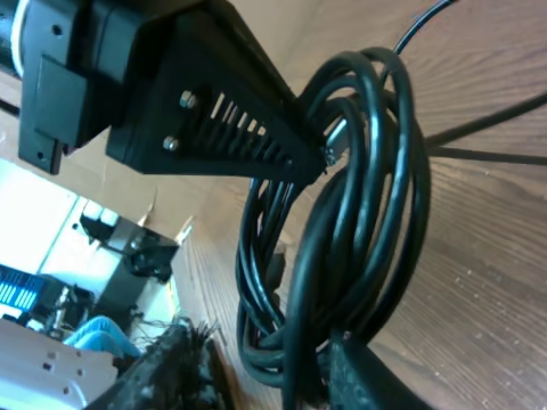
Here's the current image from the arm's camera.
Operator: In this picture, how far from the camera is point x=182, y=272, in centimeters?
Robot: 82.6 centimeters
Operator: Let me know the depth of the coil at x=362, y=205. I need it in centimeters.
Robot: 10.4 centimeters
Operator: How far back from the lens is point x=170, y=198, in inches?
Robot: 36.3 inches
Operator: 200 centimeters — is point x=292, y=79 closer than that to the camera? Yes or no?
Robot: yes
